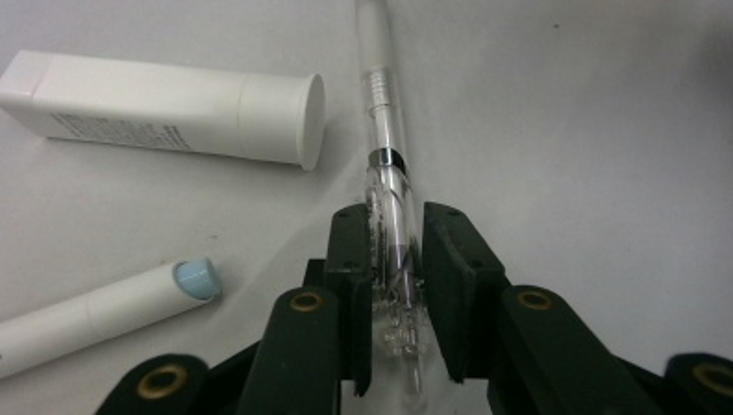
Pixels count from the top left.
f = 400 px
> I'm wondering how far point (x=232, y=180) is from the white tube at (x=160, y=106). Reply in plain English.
The distance is about 2.8 centimetres.
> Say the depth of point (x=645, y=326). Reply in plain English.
Roughly 10.9 centimetres.
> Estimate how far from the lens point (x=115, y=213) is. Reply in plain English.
About 11.7 centimetres from the camera.
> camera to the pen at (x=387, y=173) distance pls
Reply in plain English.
The camera is 9.5 centimetres from the pen at (x=387, y=173).
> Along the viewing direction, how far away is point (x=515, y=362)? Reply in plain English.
6.0 centimetres, roughly.
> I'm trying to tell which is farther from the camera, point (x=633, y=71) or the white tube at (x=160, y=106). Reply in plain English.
It would be point (x=633, y=71).
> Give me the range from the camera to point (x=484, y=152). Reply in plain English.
Approximately 13.0 centimetres.
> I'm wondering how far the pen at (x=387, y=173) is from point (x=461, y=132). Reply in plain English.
That's roughly 4.9 centimetres.
